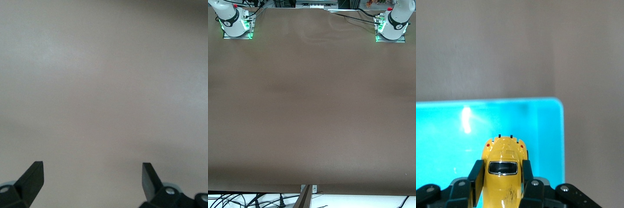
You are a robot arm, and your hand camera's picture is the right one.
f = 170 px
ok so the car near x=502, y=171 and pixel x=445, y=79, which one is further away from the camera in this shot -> Pixel x=445, y=79
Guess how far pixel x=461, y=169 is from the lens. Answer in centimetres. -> 28.4 cm
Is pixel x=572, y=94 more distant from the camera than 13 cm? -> Yes
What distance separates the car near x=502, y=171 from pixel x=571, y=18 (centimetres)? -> 28.7 cm
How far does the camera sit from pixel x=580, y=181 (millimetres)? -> 309 mm
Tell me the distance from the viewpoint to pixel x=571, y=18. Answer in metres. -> 0.304 m
